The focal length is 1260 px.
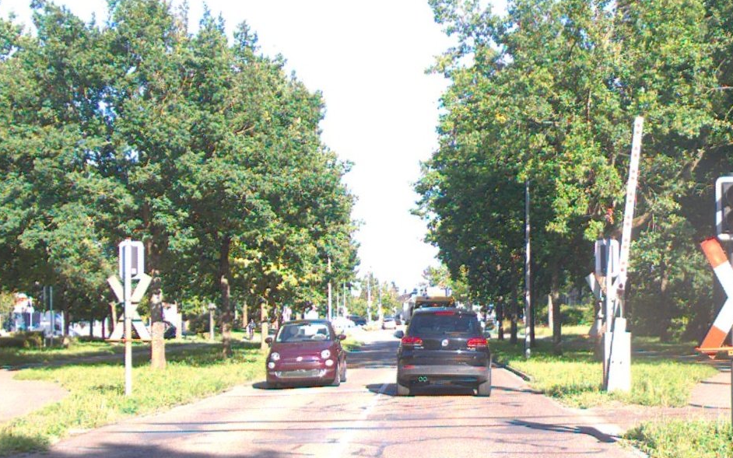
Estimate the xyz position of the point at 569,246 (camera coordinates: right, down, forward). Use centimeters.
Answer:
(829, 66, 5081)

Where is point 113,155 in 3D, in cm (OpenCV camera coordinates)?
(-724, -199, 3749)

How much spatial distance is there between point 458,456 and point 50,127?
90.1 feet

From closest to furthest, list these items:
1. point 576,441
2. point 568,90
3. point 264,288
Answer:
point 576,441, point 568,90, point 264,288

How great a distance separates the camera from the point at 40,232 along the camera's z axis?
33.9m

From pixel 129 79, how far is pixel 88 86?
2.09 m

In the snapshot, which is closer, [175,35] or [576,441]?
[576,441]

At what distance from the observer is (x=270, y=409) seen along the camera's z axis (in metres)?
21.2

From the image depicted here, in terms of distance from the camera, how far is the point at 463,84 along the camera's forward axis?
105ft

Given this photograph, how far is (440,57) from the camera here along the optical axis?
3606cm

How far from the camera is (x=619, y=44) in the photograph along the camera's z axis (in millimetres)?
34227

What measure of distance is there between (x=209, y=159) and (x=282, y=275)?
22.2 m

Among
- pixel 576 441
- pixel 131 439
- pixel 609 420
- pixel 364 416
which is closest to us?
pixel 576 441

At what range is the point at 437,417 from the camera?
18.7 m

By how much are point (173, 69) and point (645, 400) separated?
55.2ft

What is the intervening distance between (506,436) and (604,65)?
65.0 feet

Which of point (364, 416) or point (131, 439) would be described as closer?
point (131, 439)

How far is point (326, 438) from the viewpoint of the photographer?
1596 cm

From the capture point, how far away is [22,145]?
32.4m

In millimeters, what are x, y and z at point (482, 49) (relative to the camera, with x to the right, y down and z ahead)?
(3213, -4730, 34922)

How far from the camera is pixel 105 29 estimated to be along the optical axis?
33842mm

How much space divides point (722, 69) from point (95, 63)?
16.7 metres

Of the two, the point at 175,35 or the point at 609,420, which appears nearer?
the point at 609,420
